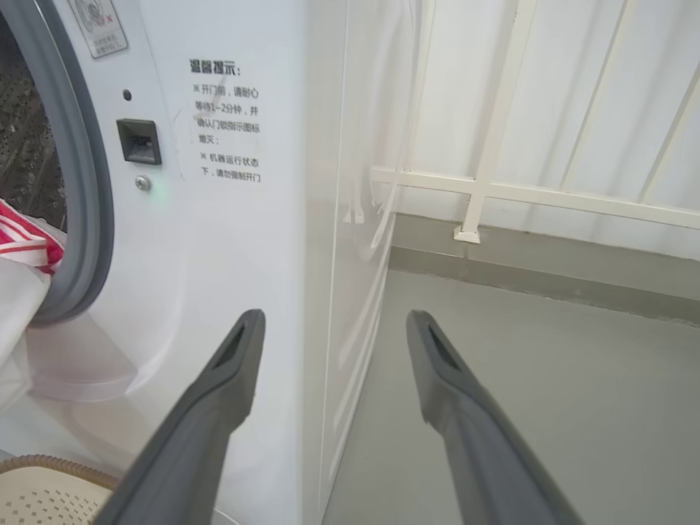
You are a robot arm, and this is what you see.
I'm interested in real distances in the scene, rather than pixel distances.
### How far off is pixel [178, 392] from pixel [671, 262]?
1382 mm.

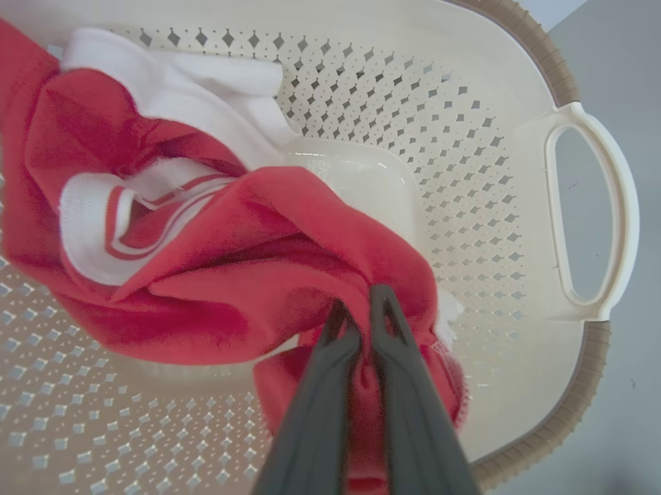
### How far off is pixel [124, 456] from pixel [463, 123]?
270 mm.

